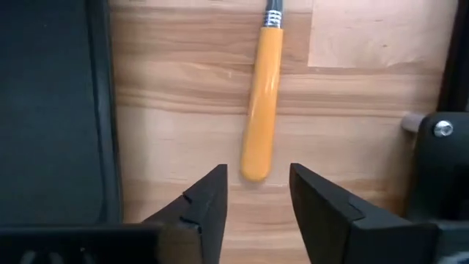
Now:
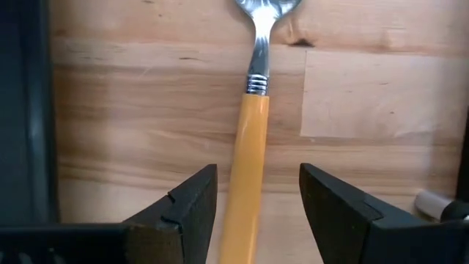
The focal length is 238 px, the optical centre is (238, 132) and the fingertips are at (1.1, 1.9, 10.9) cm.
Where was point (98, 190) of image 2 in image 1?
[145, 114]
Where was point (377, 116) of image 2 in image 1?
[372, 49]
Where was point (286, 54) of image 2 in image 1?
out of view
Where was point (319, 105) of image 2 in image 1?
[323, 39]
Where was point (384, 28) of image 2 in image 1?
out of view
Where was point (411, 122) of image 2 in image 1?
[400, 54]
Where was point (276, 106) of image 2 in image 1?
[288, 41]
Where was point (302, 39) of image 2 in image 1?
out of view
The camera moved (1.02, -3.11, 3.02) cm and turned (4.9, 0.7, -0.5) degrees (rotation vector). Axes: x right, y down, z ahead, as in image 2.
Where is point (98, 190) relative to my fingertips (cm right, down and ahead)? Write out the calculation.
In image 1: (145, 114)
Lens distortion: small
Without the rotation = (145, 114) rotated by (-4.9, -0.7, 0.5) degrees = (142, 134)
Shift in y = 134 - 190 = -56 px
Pixels from centre = 134 - 132 = 2 px
Depth = (focal length * move down - pixels from centre * move ahead) / shift = (238 * (-3.11) - 2 * 3.02) / (-56) = (-740.18 - 6.04) / (-56) = -746.22 / (-56) = 13.3 cm
Right of the camera = (x - centre x) * depth / focal length = (98 - 238) * 13.3 / 238 = -7.8 cm
Down from the camera = (y - centre y) * depth / focal length = (190 - 132) * 13.3 / 238 = 3.2 cm
Offset = (right, down, depth) - fingertips = (-7.8, 3.2, 13.3) - (1.1, 1.9, 10.9) = (-8.9, 1.3, 2.4) cm
Between the fingers? no
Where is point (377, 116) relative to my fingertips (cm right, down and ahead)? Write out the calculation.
In image 1: (372, 49)
Lens distortion: small
Without the rotation = (372, 49) rotated by (-4.9, -0.7, 0.5) degrees = (365, 73)
Shift in y = 73 - 116 = -43 px
Pixels from centre = 73 - 132 = -59 px
Depth = (focal length * move down - pixels from centre * move ahead) / shift = (238 * (-3.11) - (-59) * 3.02) / (-43) = (-740.18 - (-178.18)) / (-43) = -562 / (-43) = 13.1 cm
Right of the camera = (x - centre x) * depth / focal length = (377 - 238) * 13.1 / 238 = 7.7 cm
Down from the camera = (y - centre y) * depth / focal length = (116 - 132) * 13.1 / 238 = -0.9 cm
Offset = (right, down, depth) - fingertips = (7.7, -0.9, 13.1) - (1.1, 1.9, 10.9) = (6.6, -2.8, 2.2) cm
Between the fingers? no
